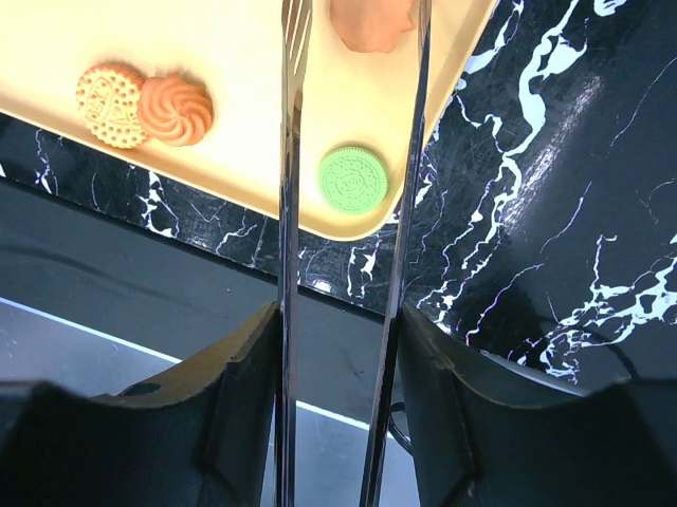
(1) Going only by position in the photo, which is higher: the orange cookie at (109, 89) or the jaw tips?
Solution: the orange cookie at (109, 89)
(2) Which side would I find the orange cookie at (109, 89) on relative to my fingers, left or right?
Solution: left
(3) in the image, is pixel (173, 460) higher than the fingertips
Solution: no
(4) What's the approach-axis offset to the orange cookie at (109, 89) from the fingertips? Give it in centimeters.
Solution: 14.7
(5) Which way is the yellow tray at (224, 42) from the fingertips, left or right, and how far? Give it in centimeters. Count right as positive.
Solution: -6.3
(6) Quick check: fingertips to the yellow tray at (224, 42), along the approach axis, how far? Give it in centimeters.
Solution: 15.6
